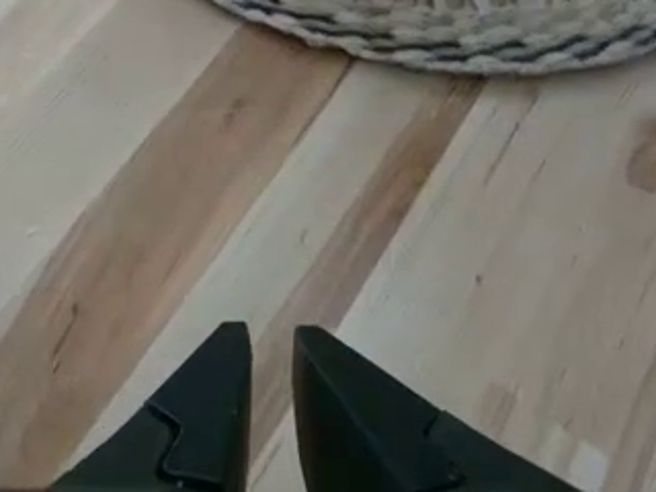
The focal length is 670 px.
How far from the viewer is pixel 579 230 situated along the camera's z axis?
0.779ft

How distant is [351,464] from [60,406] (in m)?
0.13

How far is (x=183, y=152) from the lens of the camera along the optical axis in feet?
0.72

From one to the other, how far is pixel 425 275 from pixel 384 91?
0.07 m

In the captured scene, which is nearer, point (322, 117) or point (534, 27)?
point (322, 117)

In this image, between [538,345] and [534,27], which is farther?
[534,27]

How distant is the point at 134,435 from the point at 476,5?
239 millimetres

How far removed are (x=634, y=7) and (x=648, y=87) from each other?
0.03 m

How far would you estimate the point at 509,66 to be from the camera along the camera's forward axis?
0.25m

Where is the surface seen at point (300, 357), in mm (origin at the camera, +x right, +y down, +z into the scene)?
(-5, 17, 101)

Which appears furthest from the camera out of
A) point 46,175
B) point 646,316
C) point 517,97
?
point 517,97

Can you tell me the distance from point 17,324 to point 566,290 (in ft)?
0.57

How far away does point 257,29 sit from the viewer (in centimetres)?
24.5

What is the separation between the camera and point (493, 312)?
8.62 inches

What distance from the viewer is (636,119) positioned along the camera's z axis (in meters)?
0.26

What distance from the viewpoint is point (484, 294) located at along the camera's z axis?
0.22 m

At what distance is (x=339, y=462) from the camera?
82 millimetres

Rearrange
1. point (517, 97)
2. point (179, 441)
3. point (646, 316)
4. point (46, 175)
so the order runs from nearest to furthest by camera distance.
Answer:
1. point (179, 441)
2. point (46, 175)
3. point (646, 316)
4. point (517, 97)

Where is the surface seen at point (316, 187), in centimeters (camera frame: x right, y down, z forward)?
(-0.5, -2.0, 22.4)

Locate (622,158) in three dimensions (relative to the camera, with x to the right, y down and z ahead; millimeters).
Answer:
(102, -31, 253)

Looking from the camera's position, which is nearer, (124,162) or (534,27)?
(124,162)

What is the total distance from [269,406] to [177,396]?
12.1 centimetres

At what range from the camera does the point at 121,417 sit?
0.18m
